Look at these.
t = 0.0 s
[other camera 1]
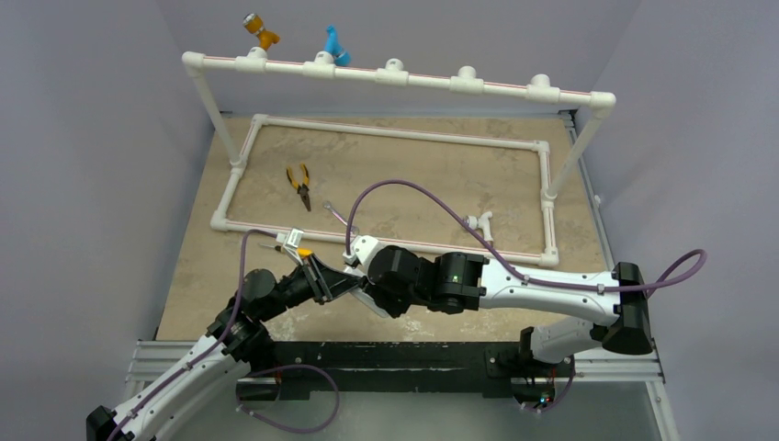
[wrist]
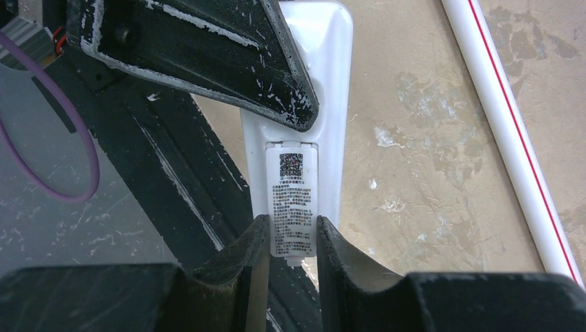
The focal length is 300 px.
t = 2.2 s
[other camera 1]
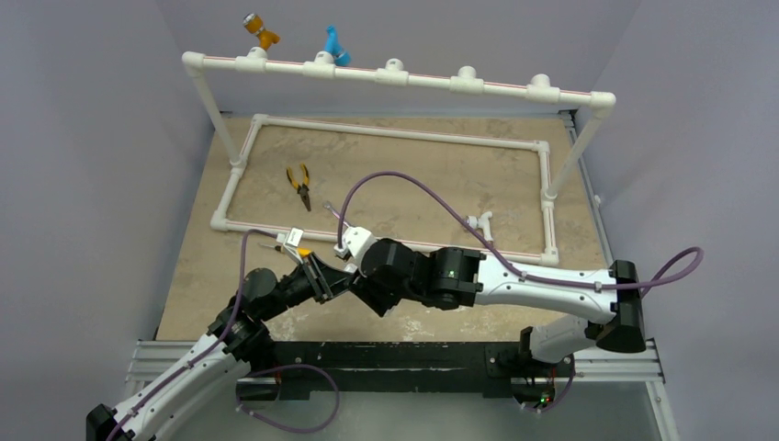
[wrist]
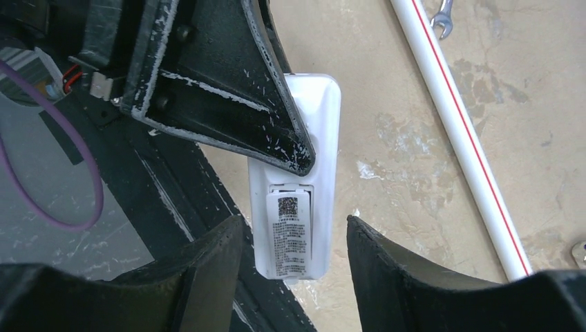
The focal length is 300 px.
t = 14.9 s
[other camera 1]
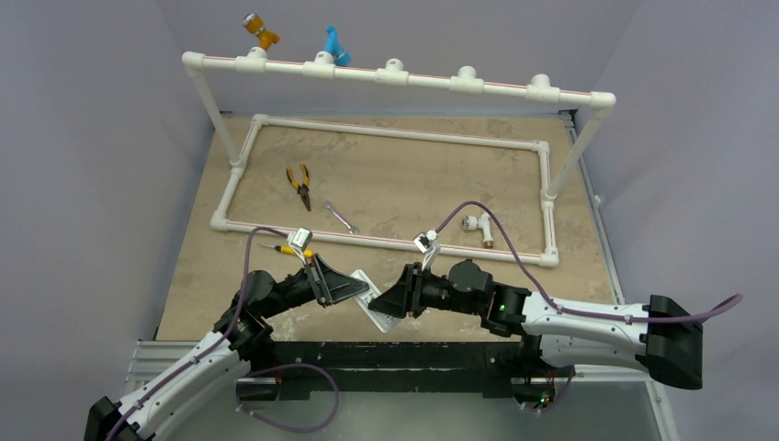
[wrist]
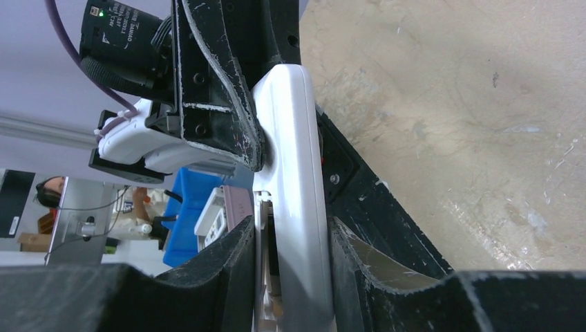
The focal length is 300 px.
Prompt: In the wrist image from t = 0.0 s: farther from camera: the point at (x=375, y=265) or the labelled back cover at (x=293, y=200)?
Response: the labelled back cover at (x=293, y=200)

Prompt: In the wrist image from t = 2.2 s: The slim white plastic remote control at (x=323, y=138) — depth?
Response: about 5.6 inches

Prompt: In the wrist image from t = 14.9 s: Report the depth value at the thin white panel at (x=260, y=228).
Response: about 5.2 inches

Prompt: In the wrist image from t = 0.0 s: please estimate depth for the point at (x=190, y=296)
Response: about 1.7 inches

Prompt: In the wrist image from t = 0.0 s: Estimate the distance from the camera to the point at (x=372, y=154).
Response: about 11.8 inches

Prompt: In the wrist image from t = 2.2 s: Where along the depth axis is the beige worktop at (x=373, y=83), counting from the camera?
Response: about 12.8 inches

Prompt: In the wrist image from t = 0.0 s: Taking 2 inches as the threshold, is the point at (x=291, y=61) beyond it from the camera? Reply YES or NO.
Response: YES

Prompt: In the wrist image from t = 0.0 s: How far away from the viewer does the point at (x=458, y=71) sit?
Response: about 11.3 inches

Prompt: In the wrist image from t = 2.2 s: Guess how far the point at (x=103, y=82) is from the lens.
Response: about 4.2 inches

